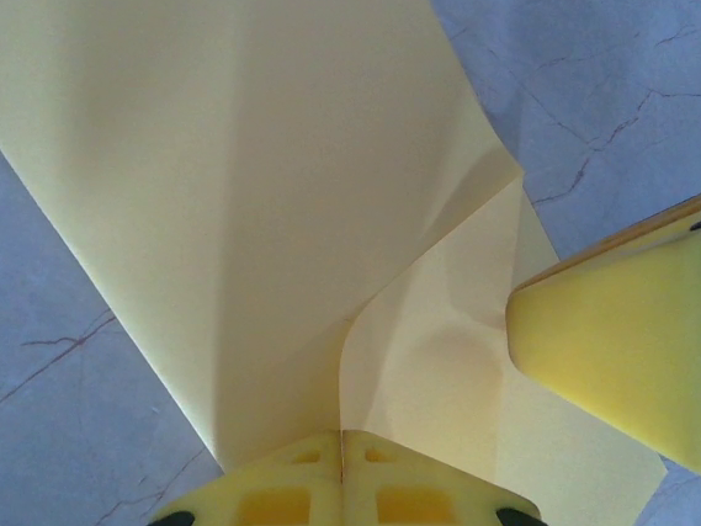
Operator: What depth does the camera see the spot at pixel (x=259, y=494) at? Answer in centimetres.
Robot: Its depth is about 7.0 centimetres.
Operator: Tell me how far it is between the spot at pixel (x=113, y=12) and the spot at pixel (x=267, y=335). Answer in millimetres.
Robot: The distance is about 63 millimetres.
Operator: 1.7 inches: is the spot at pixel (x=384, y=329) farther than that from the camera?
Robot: yes
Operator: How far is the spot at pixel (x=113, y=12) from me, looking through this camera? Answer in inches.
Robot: About 3.3 inches from the camera.
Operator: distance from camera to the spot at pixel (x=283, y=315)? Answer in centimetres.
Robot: Estimated at 9.3 centimetres.
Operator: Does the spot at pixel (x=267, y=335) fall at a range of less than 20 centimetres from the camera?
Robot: yes
